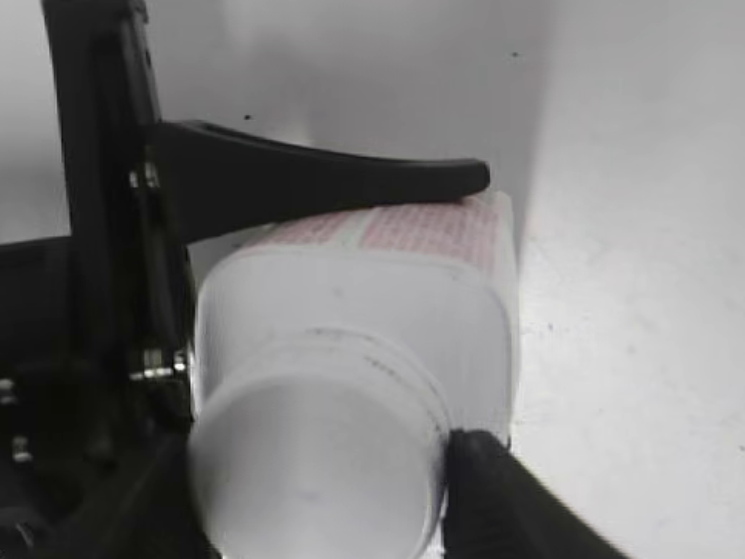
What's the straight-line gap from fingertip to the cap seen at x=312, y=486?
1.6 centimeters
